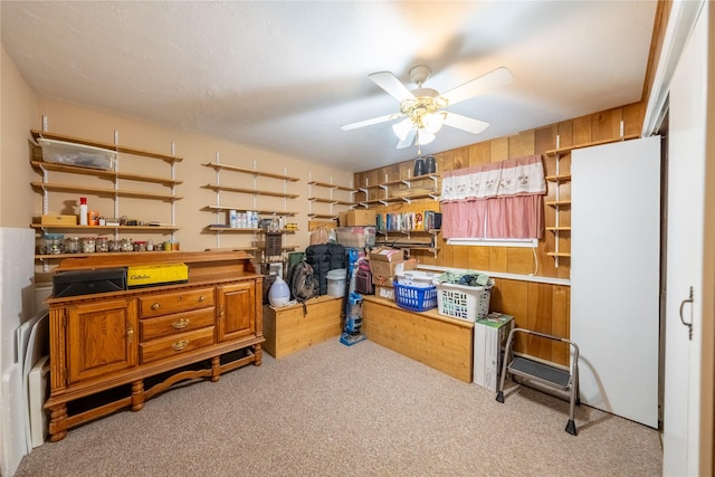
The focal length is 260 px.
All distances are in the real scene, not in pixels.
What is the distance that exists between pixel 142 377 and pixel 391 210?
3.41 m

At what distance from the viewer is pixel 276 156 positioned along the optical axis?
3.77m

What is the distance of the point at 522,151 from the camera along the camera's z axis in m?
2.89

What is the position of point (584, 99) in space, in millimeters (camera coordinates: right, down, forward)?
(1931, -1177, 2199)

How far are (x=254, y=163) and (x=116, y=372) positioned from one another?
8.56ft

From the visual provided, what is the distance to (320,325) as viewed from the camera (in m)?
3.29

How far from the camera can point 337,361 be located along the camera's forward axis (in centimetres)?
283

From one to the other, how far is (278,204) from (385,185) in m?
1.74

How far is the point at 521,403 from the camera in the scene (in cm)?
215

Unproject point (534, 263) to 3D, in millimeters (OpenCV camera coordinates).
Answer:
(1893, 263, 2768)

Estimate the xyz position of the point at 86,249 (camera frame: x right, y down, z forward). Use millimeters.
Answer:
(-2469, 102, 2359)

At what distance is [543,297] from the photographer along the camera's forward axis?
8.79 ft

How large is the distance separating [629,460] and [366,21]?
303 cm

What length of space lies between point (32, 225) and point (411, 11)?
327 centimetres

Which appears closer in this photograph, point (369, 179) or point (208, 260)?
point (208, 260)

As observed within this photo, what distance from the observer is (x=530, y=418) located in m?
1.98

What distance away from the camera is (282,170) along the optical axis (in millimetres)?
3826

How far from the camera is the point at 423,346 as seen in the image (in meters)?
2.79

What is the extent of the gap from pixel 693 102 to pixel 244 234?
12.5ft

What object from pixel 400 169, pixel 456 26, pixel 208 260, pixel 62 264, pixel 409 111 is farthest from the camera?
pixel 400 169

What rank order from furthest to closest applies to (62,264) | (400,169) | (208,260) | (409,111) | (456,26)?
1. (400,169)
2. (208,260)
3. (62,264)
4. (409,111)
5. (456,26)

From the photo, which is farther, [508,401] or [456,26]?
[508,401]

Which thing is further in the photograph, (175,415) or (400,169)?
(400,169)
